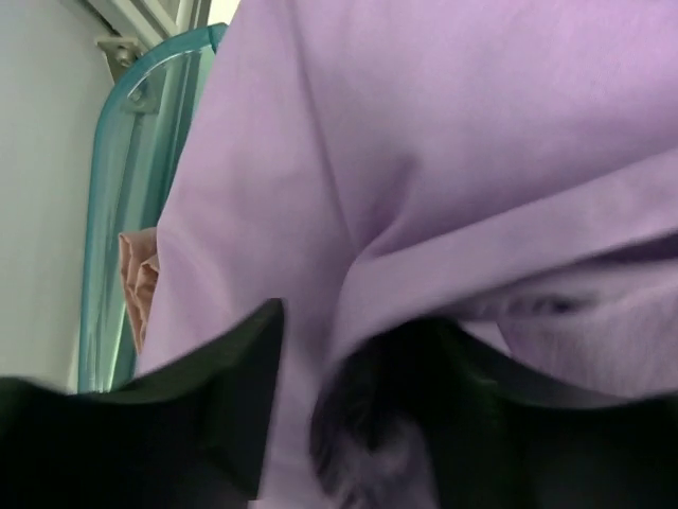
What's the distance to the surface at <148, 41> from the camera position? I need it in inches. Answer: Roughly 12.5 in from the viewpoint.
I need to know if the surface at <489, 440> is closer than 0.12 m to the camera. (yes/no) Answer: Yes
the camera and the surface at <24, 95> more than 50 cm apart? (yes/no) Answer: No
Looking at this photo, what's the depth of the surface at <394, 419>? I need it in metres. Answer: Roughly 0.115 m.
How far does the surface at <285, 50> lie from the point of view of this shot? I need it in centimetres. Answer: The camera is 13.7 cm from the surface at <285, 50>.
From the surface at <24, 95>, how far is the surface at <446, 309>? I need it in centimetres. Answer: About 31.0 cm.
